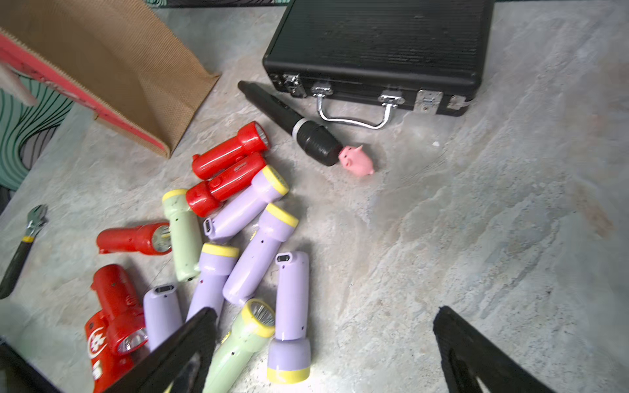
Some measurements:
**How deep is the lilac torch at pixel (x=276, y=223) relative to the fingertips, in the gripper's pointing direction?**
Around 6.7 in forward.

**Looking at this frame, how far are the fingertips from the bag at pixel (x=99, y=48)?**
17.4 in, roughly.

**After going 10 in forward, am I still short of the plain red flashlight at pixel (x=123, y=311)? (yes/no)**
No

